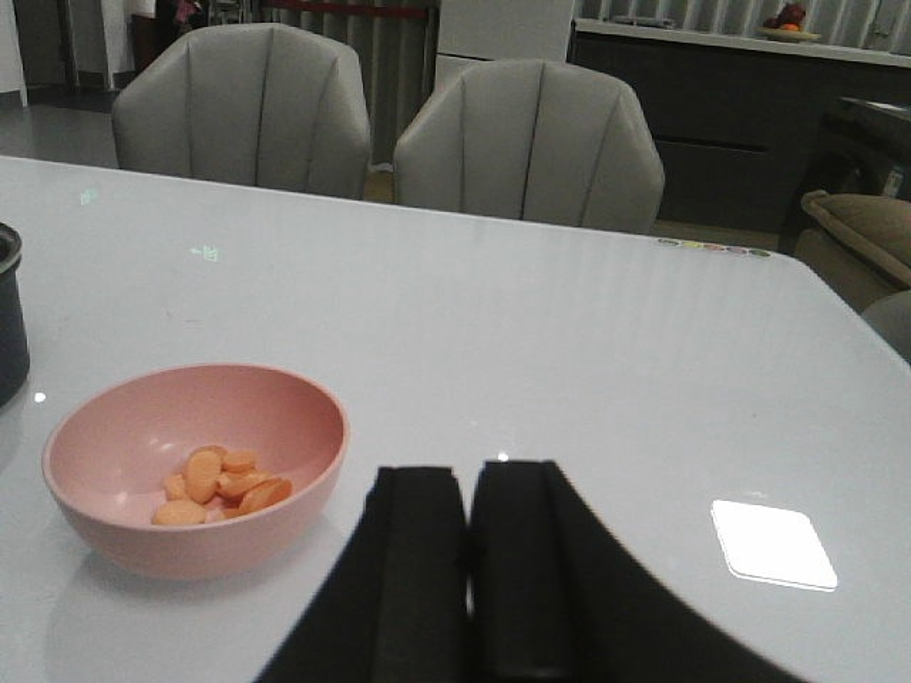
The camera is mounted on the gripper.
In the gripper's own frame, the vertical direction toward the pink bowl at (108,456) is down.
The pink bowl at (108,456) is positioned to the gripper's left.
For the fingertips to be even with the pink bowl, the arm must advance 202 mm.
